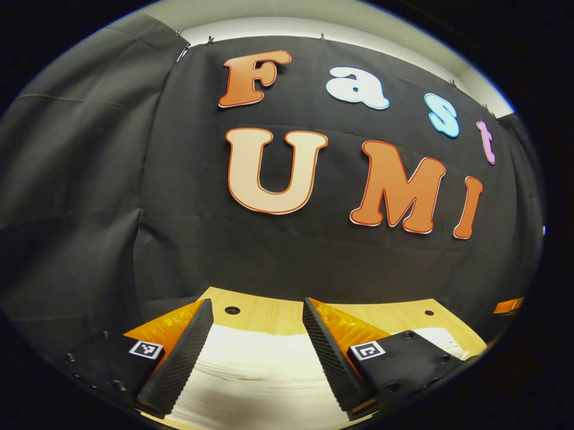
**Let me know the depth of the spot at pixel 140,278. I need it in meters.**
0.559 m

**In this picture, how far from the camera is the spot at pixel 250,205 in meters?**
0.649 m

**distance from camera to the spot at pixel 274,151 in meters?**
0.617 m

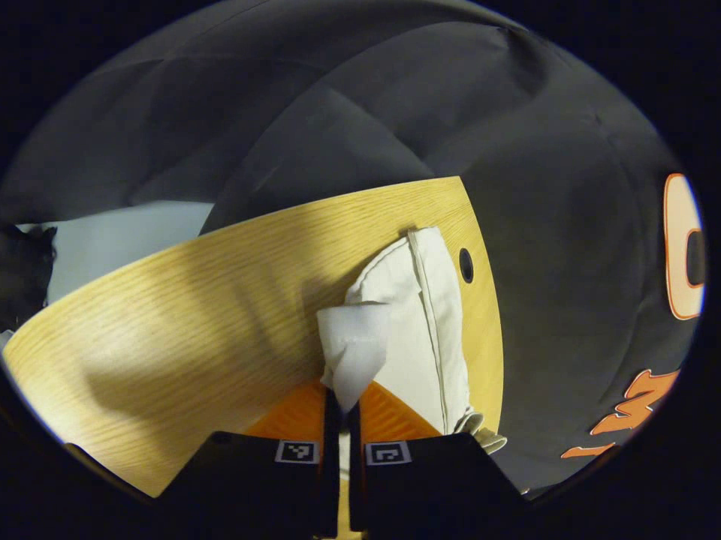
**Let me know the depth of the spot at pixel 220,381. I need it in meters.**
0.097 m

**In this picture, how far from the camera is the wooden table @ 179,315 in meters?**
0.091 m

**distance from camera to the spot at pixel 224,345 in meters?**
0.106 m

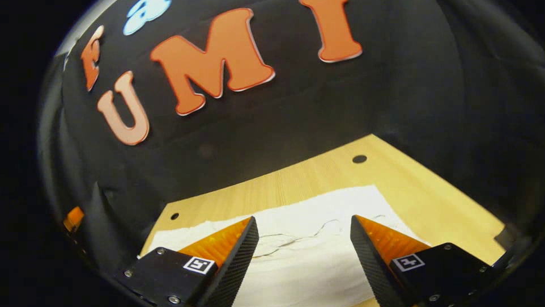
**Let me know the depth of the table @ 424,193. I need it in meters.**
0.343 m

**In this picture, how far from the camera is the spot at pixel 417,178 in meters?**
0.403 m

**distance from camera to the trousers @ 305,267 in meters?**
0.312 m

